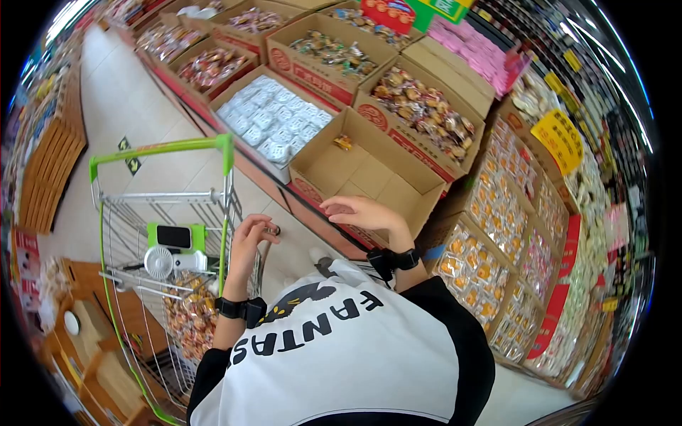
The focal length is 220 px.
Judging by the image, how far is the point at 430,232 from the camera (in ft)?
2.227

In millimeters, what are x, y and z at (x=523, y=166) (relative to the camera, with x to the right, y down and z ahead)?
(877, -162, 687)

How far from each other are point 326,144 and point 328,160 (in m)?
0.058

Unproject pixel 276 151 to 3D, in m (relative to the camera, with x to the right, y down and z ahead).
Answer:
(-0.157, -0.150, 0.620)

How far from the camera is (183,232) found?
567 mm

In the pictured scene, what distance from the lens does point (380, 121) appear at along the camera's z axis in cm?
59.1

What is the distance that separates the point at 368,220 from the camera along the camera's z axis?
0.360m

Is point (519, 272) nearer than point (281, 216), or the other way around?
point (519, 272)

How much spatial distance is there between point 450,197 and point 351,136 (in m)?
0.412

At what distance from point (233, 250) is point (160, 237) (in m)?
0.454

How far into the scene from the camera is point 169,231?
566mm

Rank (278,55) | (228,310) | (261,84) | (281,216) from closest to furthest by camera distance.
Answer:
(228,310), (278,55), (261,84), (281,216)

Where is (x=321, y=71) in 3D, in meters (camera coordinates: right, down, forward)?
(-0.026, -0.396, 0.577)

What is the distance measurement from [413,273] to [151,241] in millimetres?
775

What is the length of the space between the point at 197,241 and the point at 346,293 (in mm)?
539

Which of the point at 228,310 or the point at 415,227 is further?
the point at 415,227

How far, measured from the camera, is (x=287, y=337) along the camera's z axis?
0.221 m

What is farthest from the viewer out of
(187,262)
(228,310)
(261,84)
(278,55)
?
(261,84)

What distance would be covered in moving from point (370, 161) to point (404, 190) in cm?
15.6

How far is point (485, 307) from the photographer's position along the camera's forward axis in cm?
49.5

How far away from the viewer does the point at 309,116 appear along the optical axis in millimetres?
680

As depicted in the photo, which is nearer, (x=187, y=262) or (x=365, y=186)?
(x=187, y=262)

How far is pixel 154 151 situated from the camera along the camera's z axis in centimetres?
39.2
